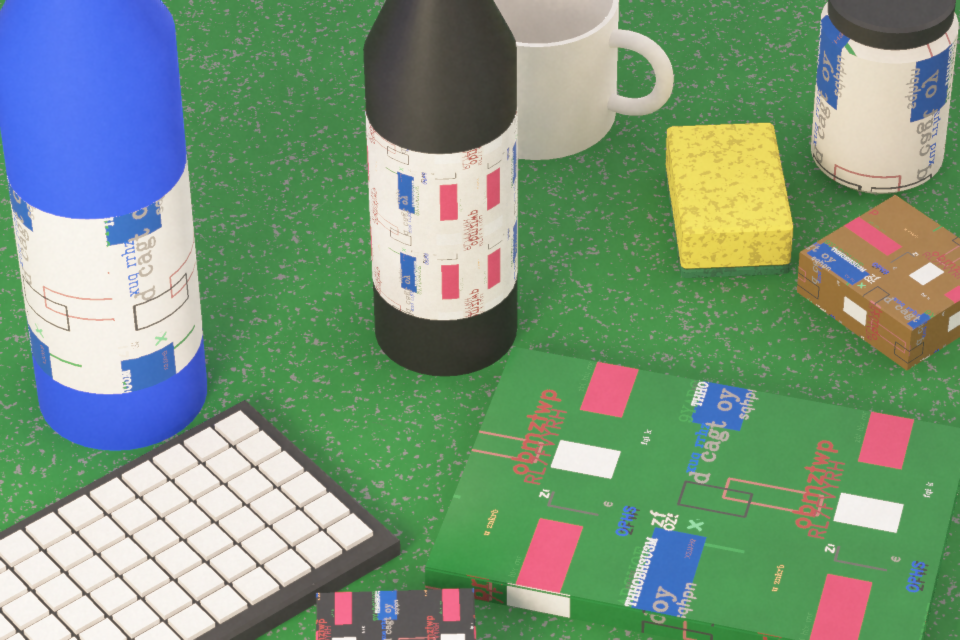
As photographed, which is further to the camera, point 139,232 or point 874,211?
point 874,211

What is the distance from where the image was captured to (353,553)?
1.563m

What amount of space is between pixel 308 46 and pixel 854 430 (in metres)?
0.451

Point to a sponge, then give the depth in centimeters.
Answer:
(728, 200), 172.8 centimeters

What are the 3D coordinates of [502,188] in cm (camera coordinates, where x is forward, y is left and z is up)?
(161.0, -1.1, 6.6)

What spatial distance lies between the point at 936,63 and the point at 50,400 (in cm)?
50.7

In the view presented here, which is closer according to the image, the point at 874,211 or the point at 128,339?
the point at 128,339

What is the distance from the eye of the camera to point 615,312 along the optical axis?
1.712 metres

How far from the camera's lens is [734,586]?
5.061 ft

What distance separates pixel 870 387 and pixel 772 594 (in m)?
0.173

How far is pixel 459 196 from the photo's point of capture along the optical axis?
1.595 metres

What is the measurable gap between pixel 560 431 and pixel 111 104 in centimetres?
29.6

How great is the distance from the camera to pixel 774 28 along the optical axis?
6.226 ft

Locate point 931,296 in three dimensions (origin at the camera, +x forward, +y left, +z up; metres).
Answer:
(1.675, -0.236, 0.012)

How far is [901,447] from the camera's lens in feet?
5.290

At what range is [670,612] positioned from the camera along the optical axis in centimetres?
153.0

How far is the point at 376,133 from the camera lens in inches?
62.57

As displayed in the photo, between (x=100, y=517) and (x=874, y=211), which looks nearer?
(x=100, y=517)
